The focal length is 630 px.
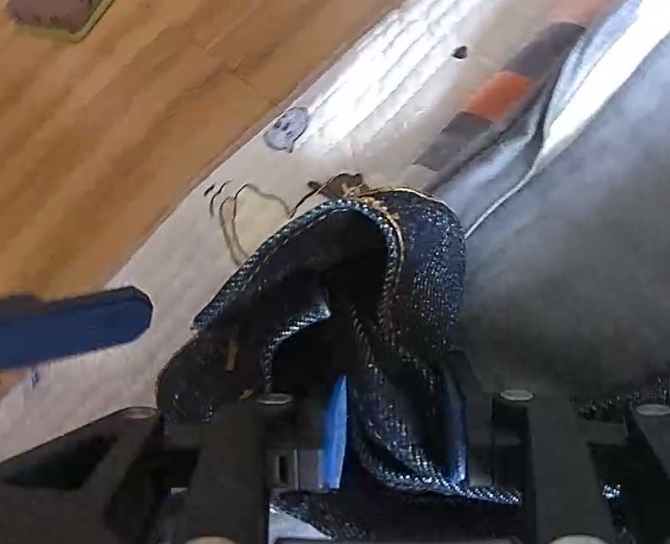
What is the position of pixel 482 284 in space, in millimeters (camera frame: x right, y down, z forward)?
(41, 4, 175)

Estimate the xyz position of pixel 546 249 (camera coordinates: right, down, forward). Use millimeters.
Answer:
(60, -6, 172)

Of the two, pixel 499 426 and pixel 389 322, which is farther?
pixel 389 322

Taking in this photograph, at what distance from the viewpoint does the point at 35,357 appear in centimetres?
14.0

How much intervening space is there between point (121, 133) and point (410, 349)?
887 millimetres

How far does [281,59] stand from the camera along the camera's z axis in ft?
2.801

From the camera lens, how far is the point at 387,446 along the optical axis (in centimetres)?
12.2

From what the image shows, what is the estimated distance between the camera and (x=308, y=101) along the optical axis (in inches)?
10.04

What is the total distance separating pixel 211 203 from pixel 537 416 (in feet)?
0.624

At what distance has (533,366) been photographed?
0.162m

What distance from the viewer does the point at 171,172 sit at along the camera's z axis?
844mm

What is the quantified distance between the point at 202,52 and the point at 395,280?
2.913 feet

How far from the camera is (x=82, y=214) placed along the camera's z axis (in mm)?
877

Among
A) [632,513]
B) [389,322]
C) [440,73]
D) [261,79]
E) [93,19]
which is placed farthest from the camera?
[93,19]

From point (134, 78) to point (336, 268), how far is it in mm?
936

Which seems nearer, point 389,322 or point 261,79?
point 389,322

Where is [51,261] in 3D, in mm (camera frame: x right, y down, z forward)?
(-420, -9, 865)

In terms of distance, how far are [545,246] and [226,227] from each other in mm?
124

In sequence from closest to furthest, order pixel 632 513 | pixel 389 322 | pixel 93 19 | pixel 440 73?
pixel 632 513, pixel 389 322, pixel 440 73, pixel 93 19

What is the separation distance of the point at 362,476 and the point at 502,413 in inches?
1.70

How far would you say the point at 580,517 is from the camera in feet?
0.201

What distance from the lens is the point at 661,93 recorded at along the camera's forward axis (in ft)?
0.574

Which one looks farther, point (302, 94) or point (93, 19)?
point (93, 19)
